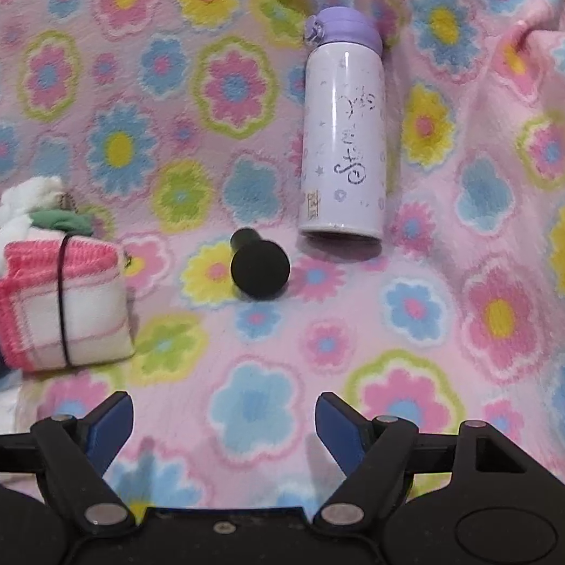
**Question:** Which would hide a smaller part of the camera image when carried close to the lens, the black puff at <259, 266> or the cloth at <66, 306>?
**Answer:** the black puff

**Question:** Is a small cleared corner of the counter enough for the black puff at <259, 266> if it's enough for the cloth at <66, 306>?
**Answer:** yes

